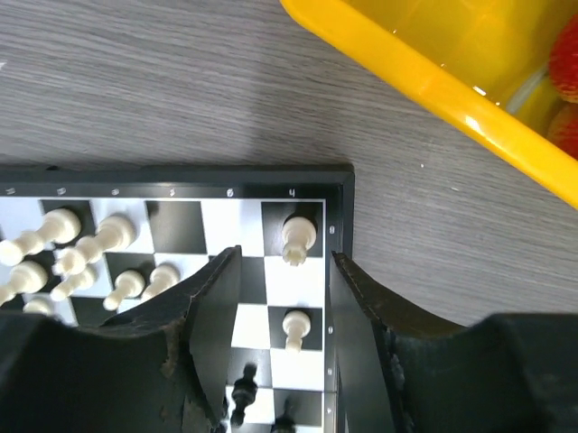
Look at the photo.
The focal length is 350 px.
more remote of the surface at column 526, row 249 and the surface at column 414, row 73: surface at column 526, row 249
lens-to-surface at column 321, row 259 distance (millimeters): 187
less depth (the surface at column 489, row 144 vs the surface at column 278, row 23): surface at column 489, row 144
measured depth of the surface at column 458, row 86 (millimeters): 109
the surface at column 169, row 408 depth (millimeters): 70
